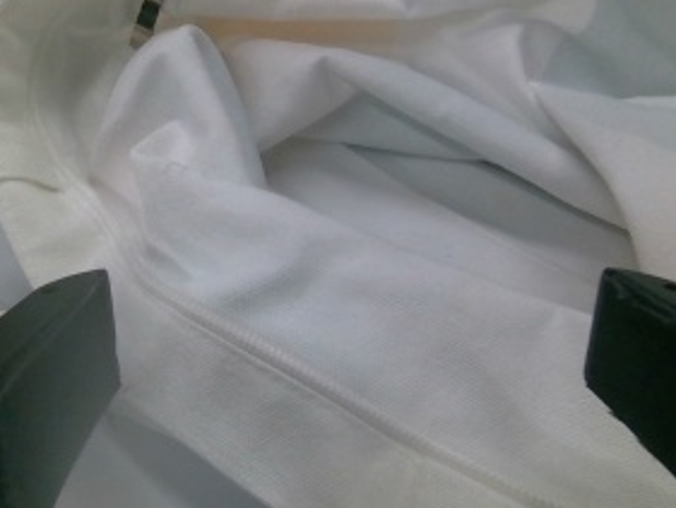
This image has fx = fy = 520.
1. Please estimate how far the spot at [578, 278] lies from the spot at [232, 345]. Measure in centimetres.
12.4 cm.
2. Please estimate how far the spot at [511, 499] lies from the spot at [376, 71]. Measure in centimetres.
15.3 cm.
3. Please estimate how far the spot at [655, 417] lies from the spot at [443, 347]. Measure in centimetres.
5.1 cm.
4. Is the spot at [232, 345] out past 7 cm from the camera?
Yep.
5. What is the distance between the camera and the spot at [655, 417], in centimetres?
8.1 cm.
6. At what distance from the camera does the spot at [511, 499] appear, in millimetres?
109 mm.
